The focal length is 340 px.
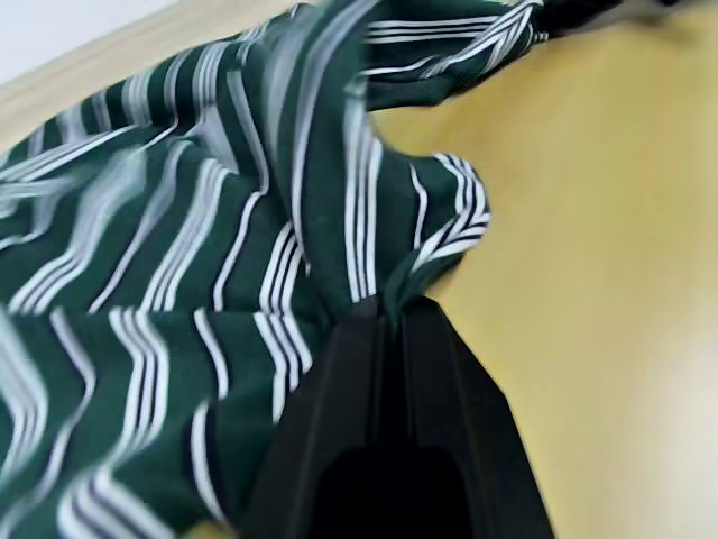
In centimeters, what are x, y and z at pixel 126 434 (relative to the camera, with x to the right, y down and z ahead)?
(-7.3, 4.5, 10.4)

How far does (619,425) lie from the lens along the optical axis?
0.098 m

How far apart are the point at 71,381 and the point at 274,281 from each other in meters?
0.077

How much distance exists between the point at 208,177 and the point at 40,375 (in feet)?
0.331

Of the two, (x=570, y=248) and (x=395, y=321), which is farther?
(x=570, y=248)

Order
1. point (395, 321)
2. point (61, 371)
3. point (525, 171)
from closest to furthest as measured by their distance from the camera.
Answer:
point (395, 321) → point (61, 371) → point (525, 171)

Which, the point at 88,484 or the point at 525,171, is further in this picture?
the point at 525,171

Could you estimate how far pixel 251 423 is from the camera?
0.311 feet

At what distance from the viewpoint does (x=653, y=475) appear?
0.090 metres

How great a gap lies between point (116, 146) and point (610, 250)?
0.246 metres

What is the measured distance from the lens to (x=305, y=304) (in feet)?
0.407

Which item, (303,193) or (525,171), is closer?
(303,193)

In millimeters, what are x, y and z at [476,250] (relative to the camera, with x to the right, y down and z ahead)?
(45, -15, 137)

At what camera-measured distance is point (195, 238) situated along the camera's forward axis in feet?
0.478

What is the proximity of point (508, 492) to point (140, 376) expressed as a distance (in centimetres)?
11.8

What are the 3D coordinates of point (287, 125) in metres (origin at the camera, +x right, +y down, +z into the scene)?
(-0.029, -0.061, 0.129)

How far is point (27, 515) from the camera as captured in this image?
0.092 metres

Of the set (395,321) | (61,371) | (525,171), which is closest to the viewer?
(395,321)

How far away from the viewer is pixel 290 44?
137 mm

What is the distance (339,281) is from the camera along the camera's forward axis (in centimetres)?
11.4

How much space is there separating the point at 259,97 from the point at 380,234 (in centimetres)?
9.3

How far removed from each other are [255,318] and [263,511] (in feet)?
0.259

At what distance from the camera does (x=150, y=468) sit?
93 mm
